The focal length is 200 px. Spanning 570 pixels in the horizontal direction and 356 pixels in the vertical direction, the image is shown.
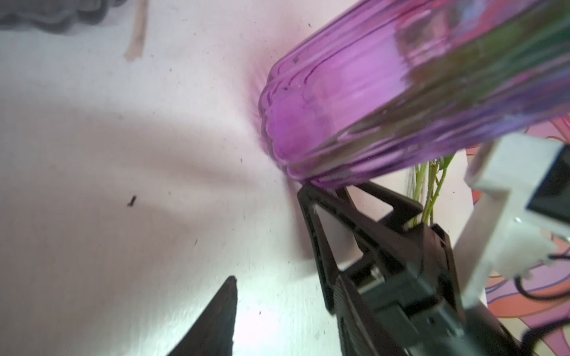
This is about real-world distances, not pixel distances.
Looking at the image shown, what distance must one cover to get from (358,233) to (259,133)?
0.097 m

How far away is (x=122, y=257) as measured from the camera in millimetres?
102

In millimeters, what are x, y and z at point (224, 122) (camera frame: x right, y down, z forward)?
(-43, -35, 140)

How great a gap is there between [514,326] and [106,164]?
0.827 meters

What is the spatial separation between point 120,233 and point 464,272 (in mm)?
189

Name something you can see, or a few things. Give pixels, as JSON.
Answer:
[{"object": "vase", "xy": [338, 101]}]

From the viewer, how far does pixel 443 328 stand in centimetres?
9.4

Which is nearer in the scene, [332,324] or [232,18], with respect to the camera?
[232,18]

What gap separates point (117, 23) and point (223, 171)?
95 millimetres

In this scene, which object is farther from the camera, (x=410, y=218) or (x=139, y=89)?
(x=410, y=218)

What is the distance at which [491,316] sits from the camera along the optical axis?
0.122 m

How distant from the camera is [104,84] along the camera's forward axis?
0.341ft

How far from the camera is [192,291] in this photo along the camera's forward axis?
0.118 metres

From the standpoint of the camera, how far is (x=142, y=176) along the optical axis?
109 mm

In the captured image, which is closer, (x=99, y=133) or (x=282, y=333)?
(x=99, y=133)

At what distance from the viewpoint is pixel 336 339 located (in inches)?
7.10

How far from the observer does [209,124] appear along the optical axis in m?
0.134

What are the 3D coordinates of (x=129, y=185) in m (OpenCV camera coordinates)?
(-0.083, 0.006, 0.106)
